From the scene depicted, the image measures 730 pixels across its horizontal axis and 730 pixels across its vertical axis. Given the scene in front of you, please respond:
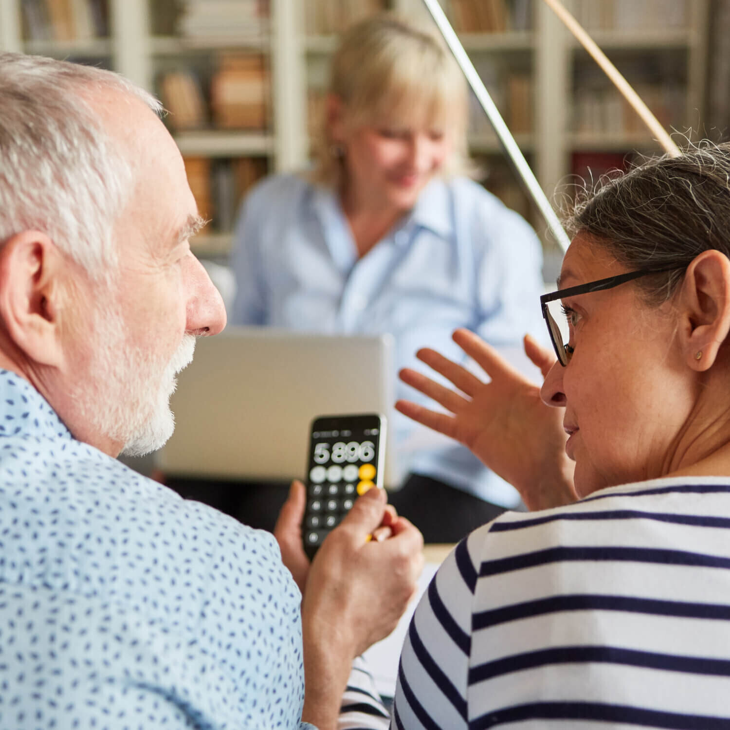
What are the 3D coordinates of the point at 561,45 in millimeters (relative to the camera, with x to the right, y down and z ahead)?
(794, -1291, 3270)

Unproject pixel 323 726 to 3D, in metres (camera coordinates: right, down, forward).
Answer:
(-0.04, 0.31, 0.69)

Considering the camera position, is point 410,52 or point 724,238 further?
point 410,52

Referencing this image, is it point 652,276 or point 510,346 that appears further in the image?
point 510,346

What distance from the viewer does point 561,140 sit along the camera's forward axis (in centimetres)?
335

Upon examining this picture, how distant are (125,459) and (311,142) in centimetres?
185

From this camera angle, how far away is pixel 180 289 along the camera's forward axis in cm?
61

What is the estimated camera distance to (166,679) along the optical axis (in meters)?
0.43

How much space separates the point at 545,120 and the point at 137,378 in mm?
3070

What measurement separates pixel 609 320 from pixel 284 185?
1.48m

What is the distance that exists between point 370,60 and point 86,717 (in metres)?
1.64

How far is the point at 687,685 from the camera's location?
1.63 ft

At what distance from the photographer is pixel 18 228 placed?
1.61 feet

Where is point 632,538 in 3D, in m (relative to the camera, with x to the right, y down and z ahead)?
(0.17, 0.11, 0.52)

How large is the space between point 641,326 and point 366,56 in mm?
1369

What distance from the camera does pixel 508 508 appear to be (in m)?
1.51

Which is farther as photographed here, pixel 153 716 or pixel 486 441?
pixel 486 441

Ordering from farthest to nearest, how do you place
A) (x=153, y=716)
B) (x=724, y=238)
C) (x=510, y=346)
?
(x=510, y=346) → (x=724, y=238) → (x=153, y=716)

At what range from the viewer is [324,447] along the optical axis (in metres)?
1.01

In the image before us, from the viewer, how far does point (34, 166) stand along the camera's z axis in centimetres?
50

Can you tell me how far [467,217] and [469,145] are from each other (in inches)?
69.0

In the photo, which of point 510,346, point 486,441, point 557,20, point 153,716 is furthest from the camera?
point 557,20

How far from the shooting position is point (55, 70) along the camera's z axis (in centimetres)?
54
